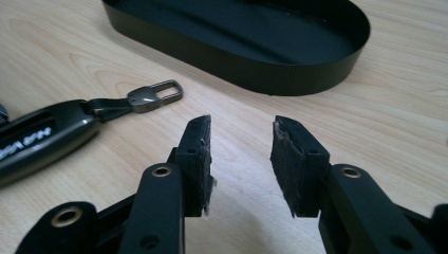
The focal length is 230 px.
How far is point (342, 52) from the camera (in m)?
0.222
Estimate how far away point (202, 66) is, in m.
0.204
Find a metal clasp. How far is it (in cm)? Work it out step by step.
Pixel: (144, 98)
Edges: (130, 104), (181, 87)
Size in pixels = sqrt((181 - 130)^2 + (104 - 87)^2) = 54 px
Actual size: about 4.2 cm
Distance from the camera = focal length * actual size / size in pixels = 230 * 4.2 / 54 = 17.9 cm
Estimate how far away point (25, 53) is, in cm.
22.8
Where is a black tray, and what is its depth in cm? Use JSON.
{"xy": [280, 47], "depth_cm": 22.7}
